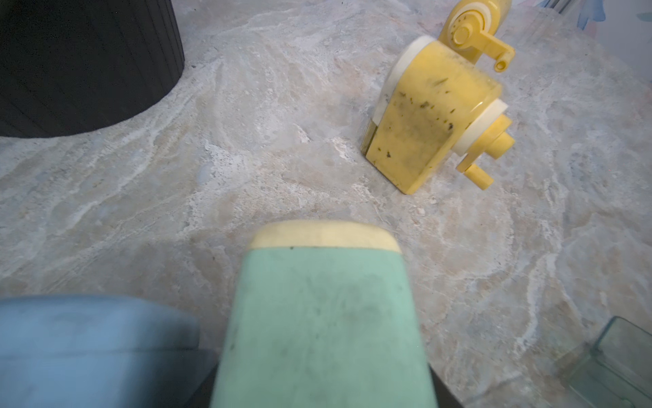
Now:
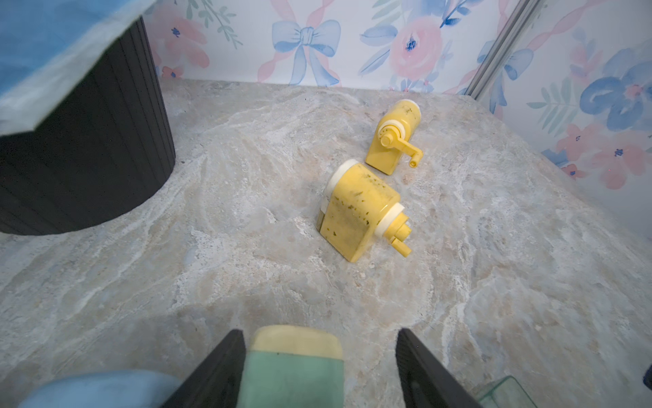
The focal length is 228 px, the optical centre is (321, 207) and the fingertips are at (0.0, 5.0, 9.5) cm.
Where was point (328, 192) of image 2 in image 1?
[390, 88]
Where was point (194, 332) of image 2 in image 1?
[211, 261]
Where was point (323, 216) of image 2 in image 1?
[375, 130]
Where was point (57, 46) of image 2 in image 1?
out of view
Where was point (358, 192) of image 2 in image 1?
[441, 80]
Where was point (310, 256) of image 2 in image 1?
[353, 184]
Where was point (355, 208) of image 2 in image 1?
[432, 105]
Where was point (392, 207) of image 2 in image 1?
[491, 103]
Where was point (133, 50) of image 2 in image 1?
out of view
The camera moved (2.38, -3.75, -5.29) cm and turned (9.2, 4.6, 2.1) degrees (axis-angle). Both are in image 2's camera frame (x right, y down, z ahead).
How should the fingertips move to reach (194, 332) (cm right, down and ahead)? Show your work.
Same point in image 1: (211, 261)
Lens distortion: small, but non-square pixels can throw off triangulation
Depth ≈ 18.6 cm
Right of the camera ≈ -10.4 cm
Down from the camera ≈ 9.5 cm
From the fingertips = (right, down, depth) - fingertips = (-10.4, 9.5, 18.6) - (0.0, 5.0, 9.5) = (-10.4, 4.5, 9.1) cm
Is that point where the fingertips would close? no
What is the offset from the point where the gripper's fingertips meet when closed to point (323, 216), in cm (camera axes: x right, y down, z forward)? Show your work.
Same point in image 1: (375, 130)
Lens distortion: small, but non-square pixels can throw off triangulation
Depth ≈ 24.3 cm
Right of the camera = (x - centre x) × depth / focal length = (323 - 321) × 24.3 / 228 = 0.2 cm
Down from the camera = (y - centre y) × depth / focal length = (216 - 207) × 24.3 / 228 = 1.0 cm
From the fingertips = (right, down, depth) - fingertips = (0.2, 1.0, 24.3) - (0.0, 5.0, 9.5) = (0.2, -4.0, 14.8) cm
Is that point where the fingertips would close? no
